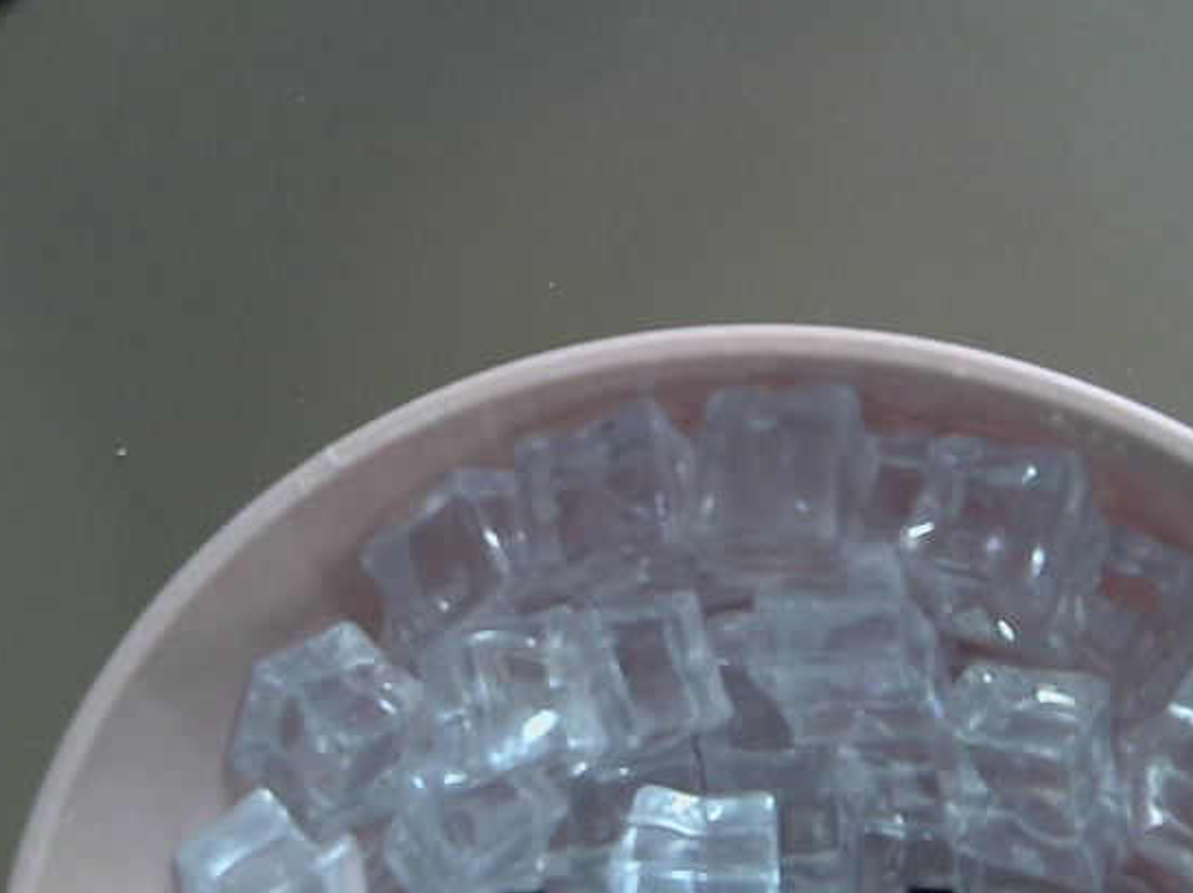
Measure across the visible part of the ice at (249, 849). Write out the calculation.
True size ≈ 2.6 cm
Edges: (180, 849), (355, 849)
Size in the image = 355 - 180 = 175 px
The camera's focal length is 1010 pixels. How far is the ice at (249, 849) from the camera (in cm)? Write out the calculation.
Distance from the camera = focal length * true size / size in the image = 1010 * 2.6 / 175 = 15.0 cm
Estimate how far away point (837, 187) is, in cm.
21.4
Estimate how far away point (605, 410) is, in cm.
14.3
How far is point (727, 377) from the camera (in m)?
0.129
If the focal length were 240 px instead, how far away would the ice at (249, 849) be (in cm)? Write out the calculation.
Distance from the camera = focal length * true size / size in the image = 240 * 2.6 / 175 = 3.6 cm
